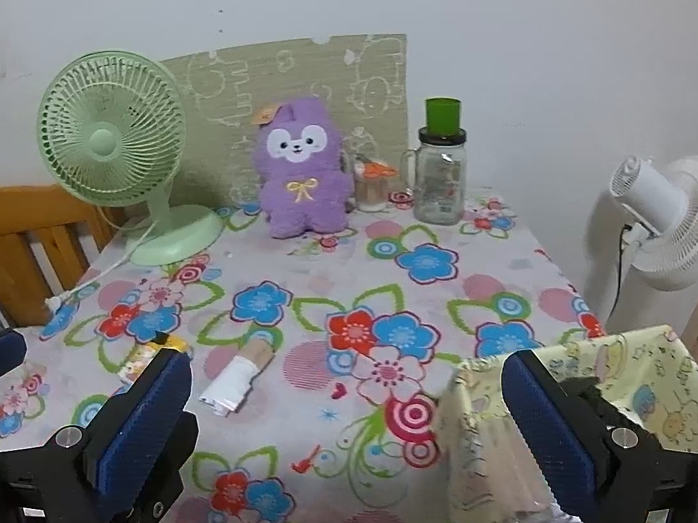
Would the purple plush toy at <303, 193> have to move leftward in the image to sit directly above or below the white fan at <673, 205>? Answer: no
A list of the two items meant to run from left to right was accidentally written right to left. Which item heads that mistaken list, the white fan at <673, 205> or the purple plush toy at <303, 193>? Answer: the white fan
